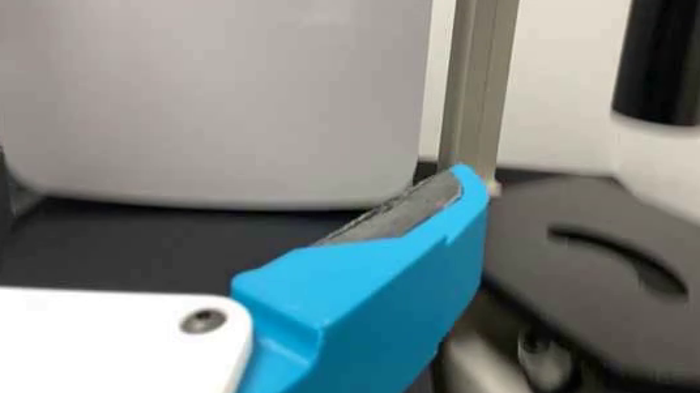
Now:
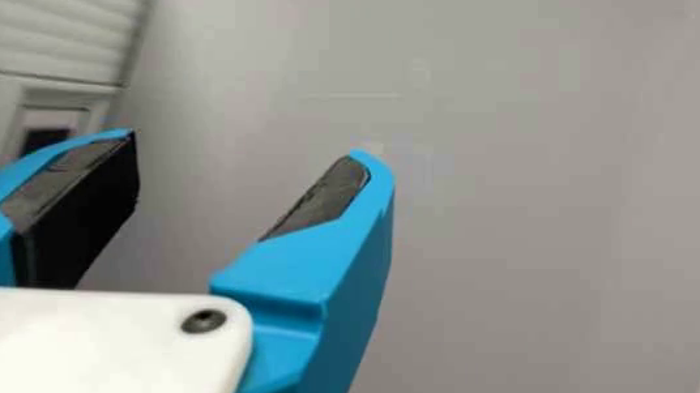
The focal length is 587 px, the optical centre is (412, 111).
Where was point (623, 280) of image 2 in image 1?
out of view
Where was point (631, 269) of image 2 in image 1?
out of view
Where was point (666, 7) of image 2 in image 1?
out of view
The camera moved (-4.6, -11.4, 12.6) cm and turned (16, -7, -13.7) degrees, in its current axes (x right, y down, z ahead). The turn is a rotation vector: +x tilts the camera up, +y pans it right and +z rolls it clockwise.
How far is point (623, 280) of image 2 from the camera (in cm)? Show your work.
Same point in image 1: out of view, so can't triangulate
Depth ≈ 23.4 cm
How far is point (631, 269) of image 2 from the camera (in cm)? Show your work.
Same point in image 1: out of view, so can't triangulate
Depth ≈ 23.4 cm
